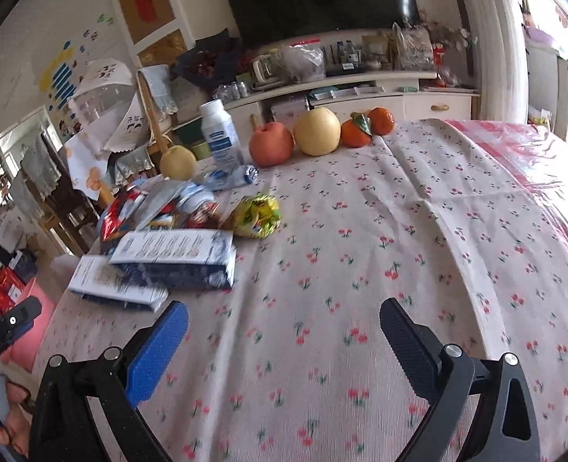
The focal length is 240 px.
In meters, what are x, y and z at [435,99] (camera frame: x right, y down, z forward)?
(0.942, -0.832, 1.089)

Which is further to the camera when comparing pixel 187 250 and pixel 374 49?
pixel 374 49

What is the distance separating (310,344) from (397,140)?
36.1cm

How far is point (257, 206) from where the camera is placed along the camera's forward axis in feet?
0.766

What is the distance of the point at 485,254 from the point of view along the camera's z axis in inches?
6.34

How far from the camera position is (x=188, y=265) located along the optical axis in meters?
0.201

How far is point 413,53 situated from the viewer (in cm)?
94.6

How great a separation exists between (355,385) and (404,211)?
18.2 centimetres

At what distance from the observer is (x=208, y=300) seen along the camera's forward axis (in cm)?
21.4

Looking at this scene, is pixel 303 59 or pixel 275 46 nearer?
pixel 303 59

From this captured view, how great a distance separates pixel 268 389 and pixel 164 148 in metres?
1.543

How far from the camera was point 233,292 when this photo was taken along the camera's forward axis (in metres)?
0.215

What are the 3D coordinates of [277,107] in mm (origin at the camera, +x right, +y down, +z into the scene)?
(-41, -712, 1242)

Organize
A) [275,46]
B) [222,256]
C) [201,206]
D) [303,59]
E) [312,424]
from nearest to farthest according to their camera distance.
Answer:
[312,424] → [222,256] → [201,206] → [303,59] → [275,46]

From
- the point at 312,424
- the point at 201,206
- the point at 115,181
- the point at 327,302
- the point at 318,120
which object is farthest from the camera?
the point at 115,181

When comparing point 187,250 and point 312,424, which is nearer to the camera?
point 312,424

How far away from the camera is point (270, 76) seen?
3.942 feet

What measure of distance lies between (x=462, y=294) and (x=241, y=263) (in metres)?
0.211

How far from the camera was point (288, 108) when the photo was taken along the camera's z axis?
1.236 metres

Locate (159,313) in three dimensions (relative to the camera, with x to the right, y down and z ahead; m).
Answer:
(-0.133, 0.087, 0.216)

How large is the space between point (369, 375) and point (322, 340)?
0.044 metres

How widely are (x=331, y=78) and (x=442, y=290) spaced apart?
135.5 cm

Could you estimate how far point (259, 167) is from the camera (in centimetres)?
40.2
